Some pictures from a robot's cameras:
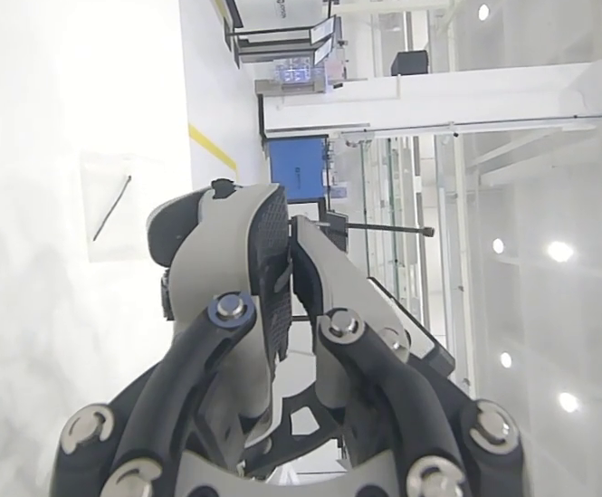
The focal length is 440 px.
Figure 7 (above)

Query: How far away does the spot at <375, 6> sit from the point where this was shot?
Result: about 4.35 m
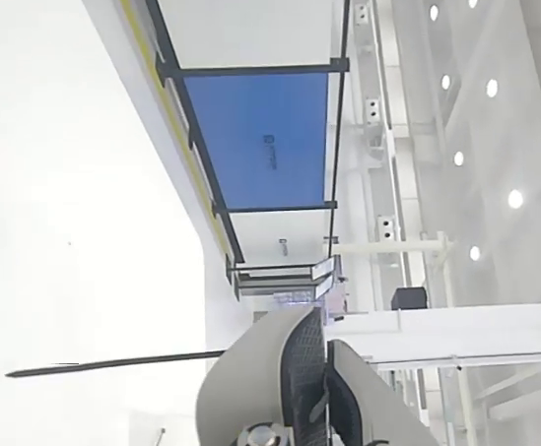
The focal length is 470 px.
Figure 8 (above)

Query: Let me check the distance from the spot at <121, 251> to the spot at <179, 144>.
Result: about 2.18 m
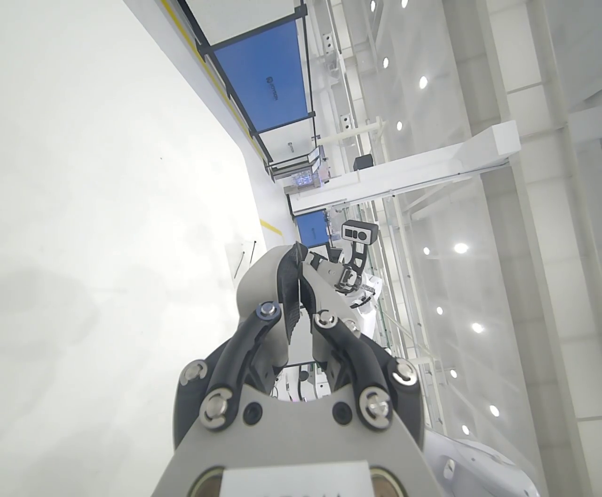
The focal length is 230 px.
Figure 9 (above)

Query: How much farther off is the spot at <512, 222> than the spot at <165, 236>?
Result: about 2.59 m
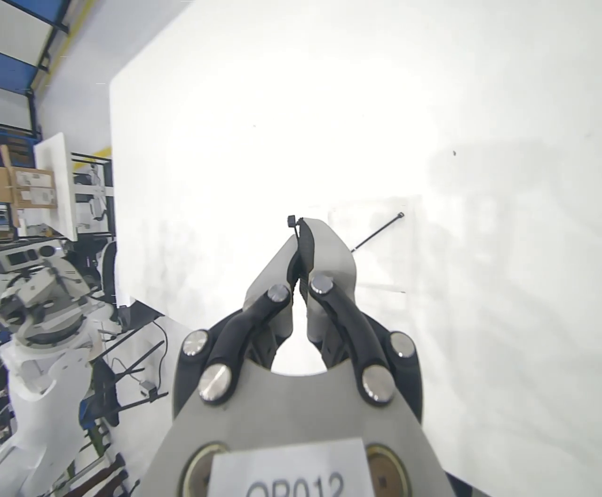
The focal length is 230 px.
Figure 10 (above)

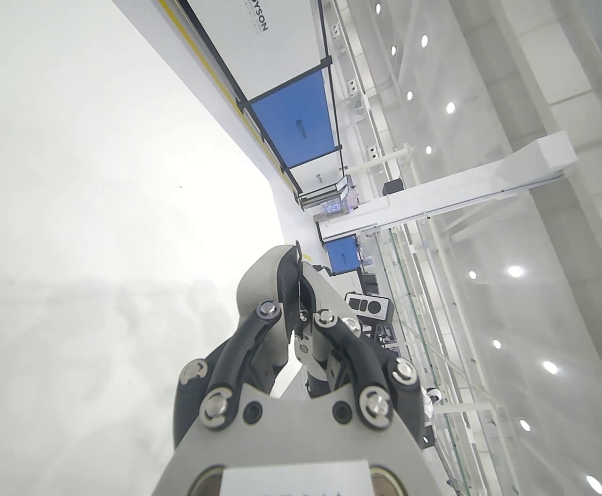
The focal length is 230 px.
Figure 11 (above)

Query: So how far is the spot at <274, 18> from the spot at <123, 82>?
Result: about 1.89 m
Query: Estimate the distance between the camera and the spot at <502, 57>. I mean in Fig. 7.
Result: about 4.16 m
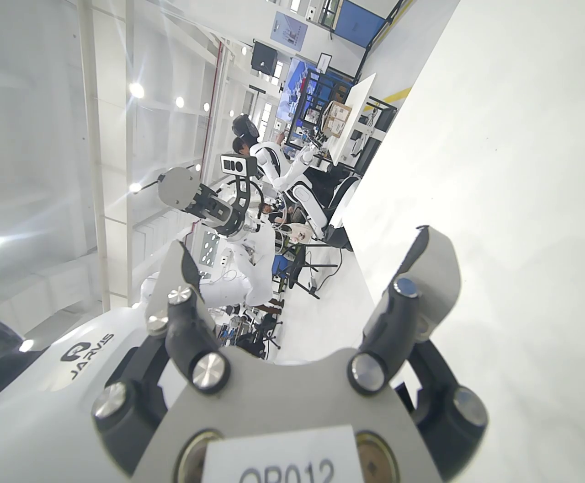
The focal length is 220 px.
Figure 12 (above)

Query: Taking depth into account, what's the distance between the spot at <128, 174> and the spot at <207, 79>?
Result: about 3.20 m
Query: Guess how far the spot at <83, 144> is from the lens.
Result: about 2.99 m
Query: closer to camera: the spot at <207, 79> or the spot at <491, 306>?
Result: the spot at <491, 306>
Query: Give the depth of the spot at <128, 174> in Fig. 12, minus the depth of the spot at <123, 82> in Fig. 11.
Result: 3.16 m
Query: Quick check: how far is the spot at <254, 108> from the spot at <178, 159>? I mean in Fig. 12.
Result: about 2.42 m
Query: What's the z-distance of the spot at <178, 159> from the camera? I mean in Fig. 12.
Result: about 4.91 m
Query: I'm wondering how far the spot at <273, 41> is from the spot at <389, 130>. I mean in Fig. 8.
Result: about 4.16 m
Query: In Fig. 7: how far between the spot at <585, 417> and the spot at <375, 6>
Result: about 4.48 m
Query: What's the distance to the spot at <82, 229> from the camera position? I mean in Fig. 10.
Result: about 2.15 m
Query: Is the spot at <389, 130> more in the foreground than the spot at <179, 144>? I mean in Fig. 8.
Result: no
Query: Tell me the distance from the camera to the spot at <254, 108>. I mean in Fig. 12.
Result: about 5.55 m
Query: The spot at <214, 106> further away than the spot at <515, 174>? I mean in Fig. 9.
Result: no
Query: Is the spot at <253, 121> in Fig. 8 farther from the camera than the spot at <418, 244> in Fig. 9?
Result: no
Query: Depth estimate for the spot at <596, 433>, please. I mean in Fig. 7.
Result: about 3.63 m
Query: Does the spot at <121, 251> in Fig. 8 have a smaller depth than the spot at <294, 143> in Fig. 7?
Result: yes
